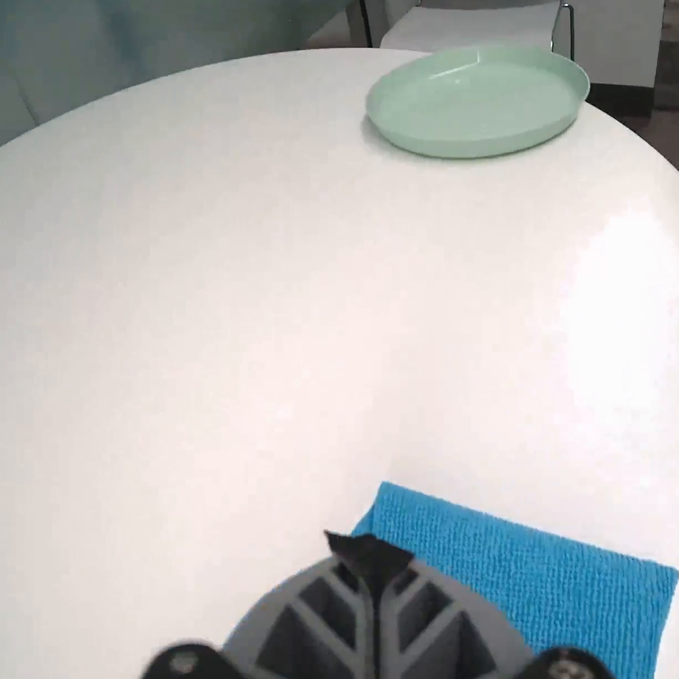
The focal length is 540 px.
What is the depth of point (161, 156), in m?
0.497
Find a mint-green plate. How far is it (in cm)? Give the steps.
Pixel: (478, 101)
Edges: (367, 113), (587, 91)
Size in the image = sqrt((587 - 367)^2 + (113 - 91)^2) = 221 px
Real size ≈ 18.2 cm
Depth = focal length * real size / size in the image = 540 * 18.2 / 221 = 44.5 cm
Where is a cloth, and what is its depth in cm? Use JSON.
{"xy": [596, 600], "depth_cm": 18.5}
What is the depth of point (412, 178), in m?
0.396
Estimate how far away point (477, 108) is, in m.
0.443
